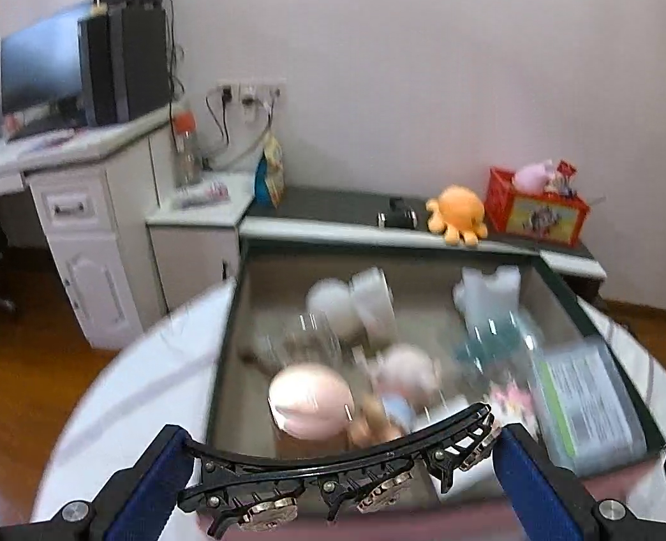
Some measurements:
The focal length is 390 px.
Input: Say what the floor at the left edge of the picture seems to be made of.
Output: brown wood or wood-look material
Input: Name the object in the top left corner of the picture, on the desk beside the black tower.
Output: a computer monitor
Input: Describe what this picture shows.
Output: A gripper holds a curved black tambourine with metal jingles in front of an open box of assorted items on a white table, with a desk, a low cabinet and an orange octopus toy behind.
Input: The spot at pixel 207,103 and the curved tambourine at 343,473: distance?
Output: 55.7 in
